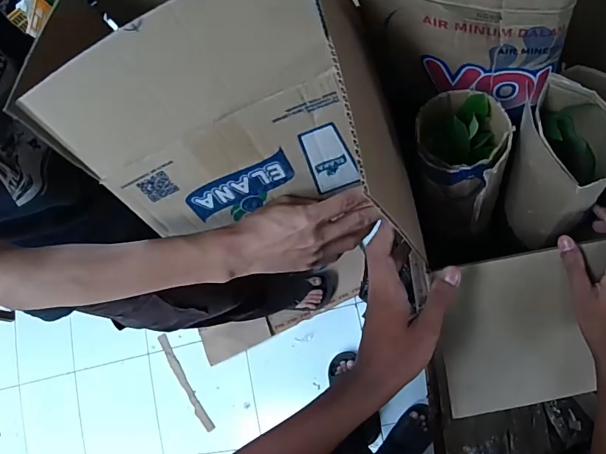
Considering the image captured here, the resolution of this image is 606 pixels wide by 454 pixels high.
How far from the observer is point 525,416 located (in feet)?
1.862

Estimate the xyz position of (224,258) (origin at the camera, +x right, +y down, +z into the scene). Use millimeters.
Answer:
(-74, 29, 423)

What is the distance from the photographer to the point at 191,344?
60.92 inches

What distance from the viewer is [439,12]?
38.8 cm

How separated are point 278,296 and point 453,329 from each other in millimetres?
968

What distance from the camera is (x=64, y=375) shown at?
168.3cm

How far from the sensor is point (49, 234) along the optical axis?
65.1cm

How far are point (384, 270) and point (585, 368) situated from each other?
260 millimetres

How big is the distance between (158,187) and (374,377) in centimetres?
26.0

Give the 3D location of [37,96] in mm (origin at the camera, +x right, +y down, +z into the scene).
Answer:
(-199, -112, 298)

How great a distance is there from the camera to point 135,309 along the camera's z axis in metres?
0.854

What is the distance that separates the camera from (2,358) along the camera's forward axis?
178.8cm

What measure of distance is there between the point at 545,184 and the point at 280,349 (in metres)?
1.213

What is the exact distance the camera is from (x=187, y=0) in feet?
0.899

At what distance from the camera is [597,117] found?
357 millimetres

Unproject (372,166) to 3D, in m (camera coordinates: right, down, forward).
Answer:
(0.068, -0.061, 0.443)
